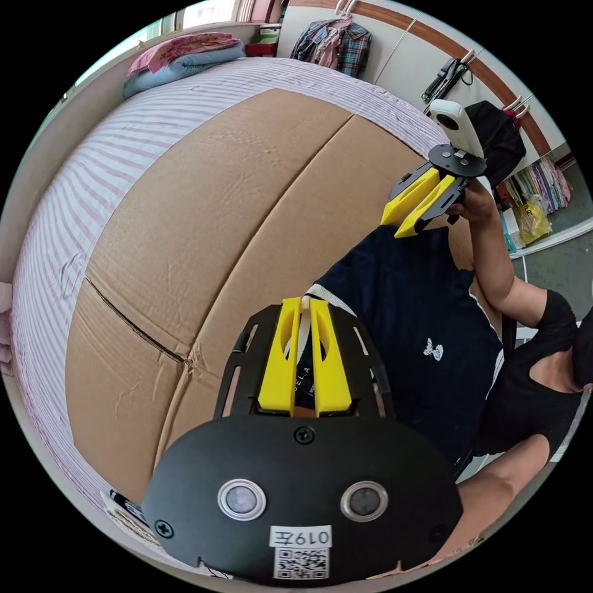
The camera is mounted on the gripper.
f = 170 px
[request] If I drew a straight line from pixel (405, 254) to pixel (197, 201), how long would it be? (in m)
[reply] 0.390 metres.
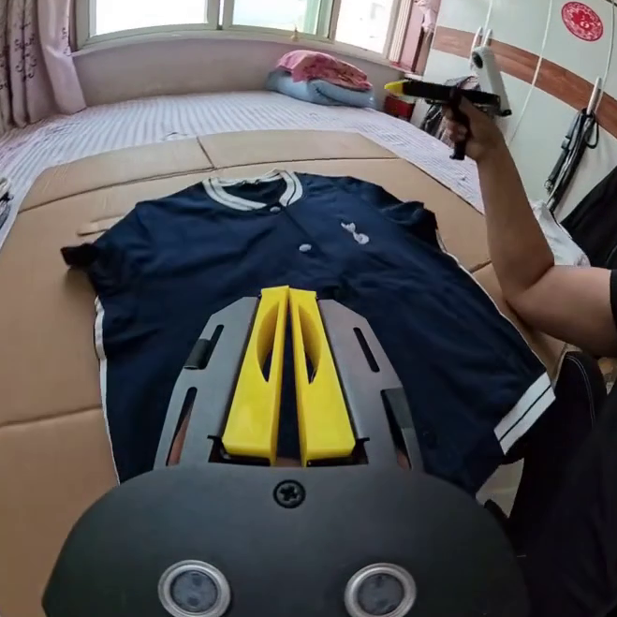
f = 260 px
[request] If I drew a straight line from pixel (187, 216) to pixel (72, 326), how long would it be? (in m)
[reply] 0.309 metres.
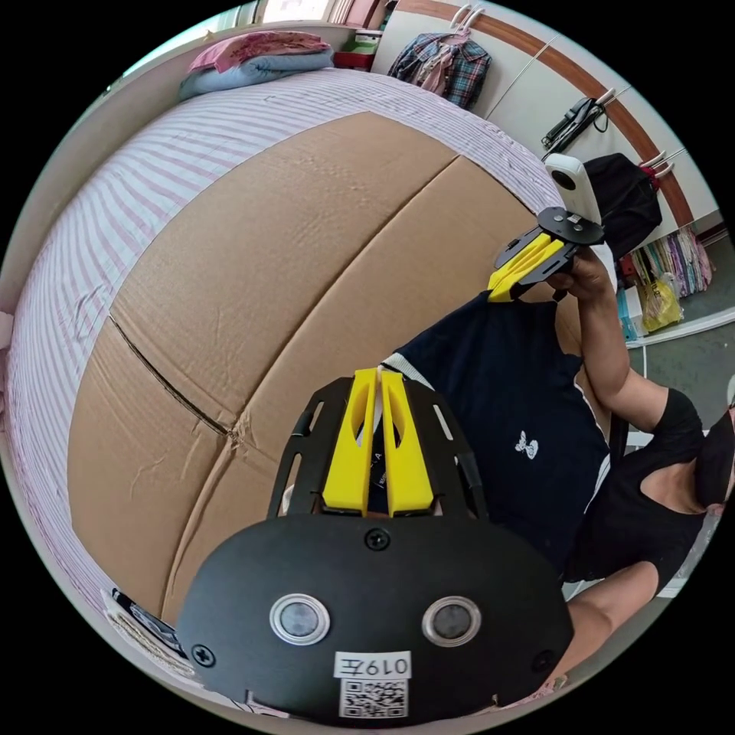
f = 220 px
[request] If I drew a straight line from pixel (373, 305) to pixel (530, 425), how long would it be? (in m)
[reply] 0.328 metres.
